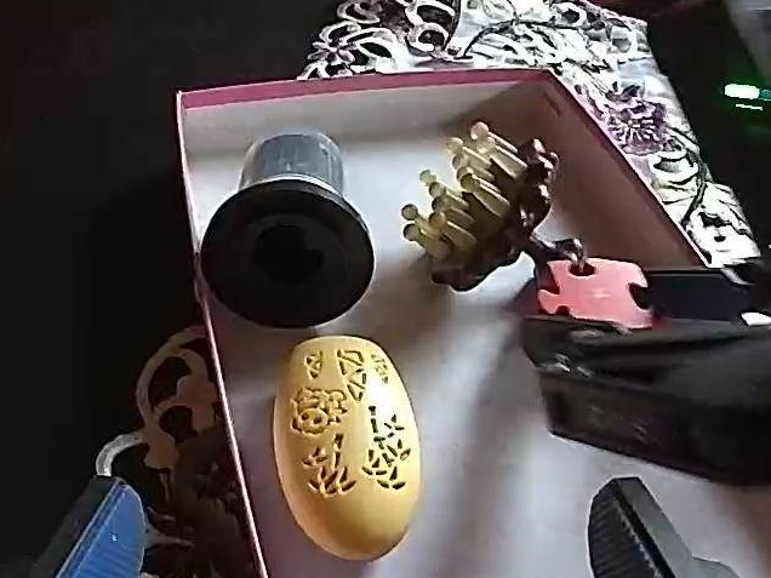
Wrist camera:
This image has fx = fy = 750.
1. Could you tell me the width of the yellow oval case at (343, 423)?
Approximately 4.2 centimetres
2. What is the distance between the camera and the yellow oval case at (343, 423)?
Approximately 21.2 centimetres
